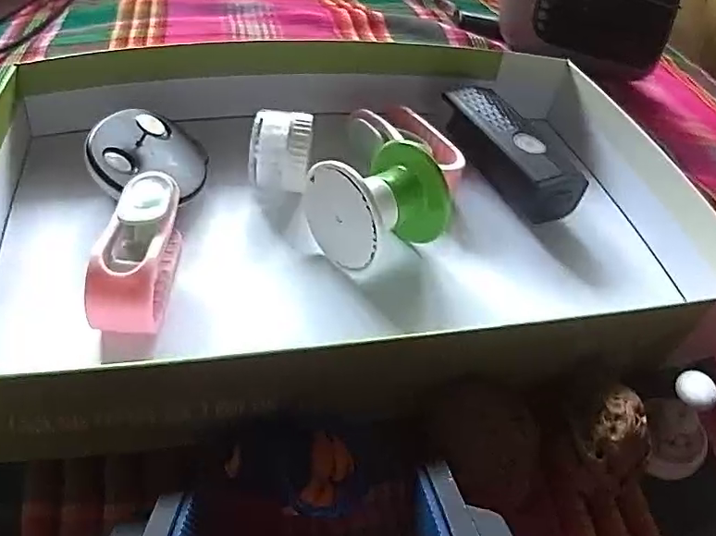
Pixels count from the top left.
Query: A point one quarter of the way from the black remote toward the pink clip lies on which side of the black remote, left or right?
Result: left
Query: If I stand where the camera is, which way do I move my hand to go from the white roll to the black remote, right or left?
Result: right
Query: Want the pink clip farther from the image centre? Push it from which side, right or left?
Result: right
